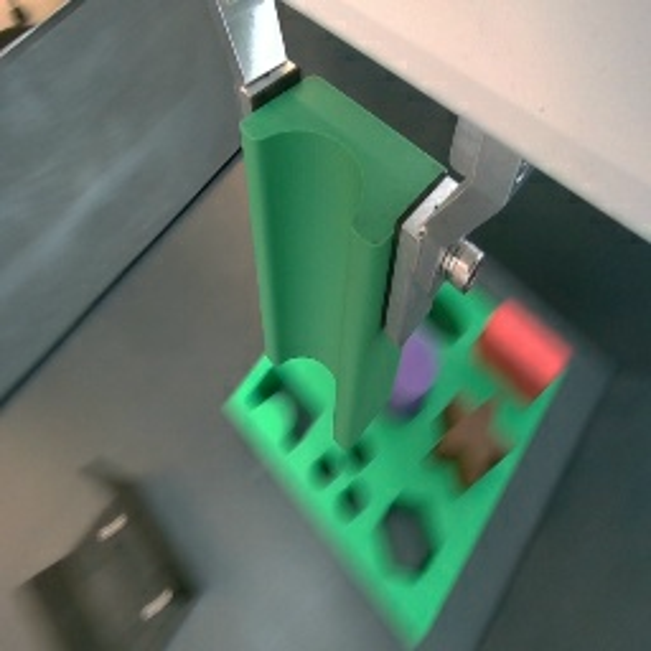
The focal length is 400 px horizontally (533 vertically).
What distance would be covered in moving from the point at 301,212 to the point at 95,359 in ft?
1.366

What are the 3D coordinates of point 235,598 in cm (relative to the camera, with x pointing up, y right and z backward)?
(-19.7, -8.0, -37.8)

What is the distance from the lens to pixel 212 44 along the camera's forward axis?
1.757 feet

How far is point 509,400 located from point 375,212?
316mm

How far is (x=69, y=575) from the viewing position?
384 mm

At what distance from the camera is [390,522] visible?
0.387 metres

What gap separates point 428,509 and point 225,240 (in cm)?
34.3

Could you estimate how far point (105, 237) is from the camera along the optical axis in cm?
49.0

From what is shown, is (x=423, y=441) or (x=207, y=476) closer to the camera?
(x=423, y=441)

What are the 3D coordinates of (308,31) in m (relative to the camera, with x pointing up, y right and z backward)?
(0.287, -0.012, -0.514)

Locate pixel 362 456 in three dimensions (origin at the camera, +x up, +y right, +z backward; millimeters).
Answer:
(-93, 42, -377)

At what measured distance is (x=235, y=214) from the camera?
0.527 m

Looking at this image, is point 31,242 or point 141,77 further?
point 141,77

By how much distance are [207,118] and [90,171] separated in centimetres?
15.6

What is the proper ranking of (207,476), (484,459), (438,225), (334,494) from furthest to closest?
(207,476)
(334,494)
(484,459)
(438,225)

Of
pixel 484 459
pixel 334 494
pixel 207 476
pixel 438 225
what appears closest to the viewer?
pixel 438 225

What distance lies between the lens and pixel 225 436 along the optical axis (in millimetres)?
431

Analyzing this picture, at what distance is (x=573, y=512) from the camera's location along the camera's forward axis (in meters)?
0.366

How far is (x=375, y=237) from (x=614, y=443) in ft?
1.300

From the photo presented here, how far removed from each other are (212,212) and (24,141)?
21.5cm

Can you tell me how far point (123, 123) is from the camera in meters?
0.492

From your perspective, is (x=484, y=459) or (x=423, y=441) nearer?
(x=484, y=459)

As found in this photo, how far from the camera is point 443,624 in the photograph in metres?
0.359
